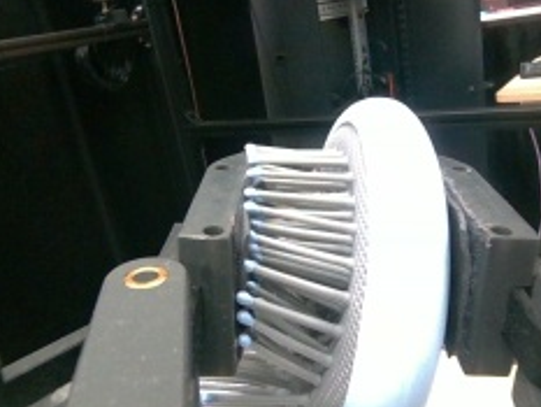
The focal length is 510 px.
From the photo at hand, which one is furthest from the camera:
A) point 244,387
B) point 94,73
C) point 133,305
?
point 94,73

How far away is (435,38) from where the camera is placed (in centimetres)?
157.9

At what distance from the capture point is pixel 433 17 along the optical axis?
157.6 cm

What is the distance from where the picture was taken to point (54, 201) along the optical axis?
1.330 metres

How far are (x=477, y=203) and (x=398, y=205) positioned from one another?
0.014 meters

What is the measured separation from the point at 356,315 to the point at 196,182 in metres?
1.497

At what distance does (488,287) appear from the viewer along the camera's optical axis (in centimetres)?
7.6

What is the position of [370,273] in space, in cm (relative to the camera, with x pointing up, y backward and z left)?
(-1.1, -8.0, -1.6)

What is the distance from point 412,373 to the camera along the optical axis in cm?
7.7

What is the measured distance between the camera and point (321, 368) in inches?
3.49

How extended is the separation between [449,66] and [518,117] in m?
0.665

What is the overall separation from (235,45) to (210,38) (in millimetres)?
81

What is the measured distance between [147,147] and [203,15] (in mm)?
427

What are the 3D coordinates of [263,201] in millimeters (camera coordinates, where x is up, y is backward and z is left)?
(1, -101, 1)

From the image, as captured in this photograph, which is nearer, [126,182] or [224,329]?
[224,329]

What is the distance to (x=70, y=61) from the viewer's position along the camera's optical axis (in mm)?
1326

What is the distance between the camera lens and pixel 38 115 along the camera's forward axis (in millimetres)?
1271

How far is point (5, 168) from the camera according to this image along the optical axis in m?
1.219

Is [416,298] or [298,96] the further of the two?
[298,96]

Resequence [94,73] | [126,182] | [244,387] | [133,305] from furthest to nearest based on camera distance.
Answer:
[126,182] → [94,73] → [244,387] → [133,305]

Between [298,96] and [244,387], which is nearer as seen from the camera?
[244,387]

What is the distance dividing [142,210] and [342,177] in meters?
1.517

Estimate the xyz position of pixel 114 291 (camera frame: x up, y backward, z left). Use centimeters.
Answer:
(-1.2, -7.0, 2.1)
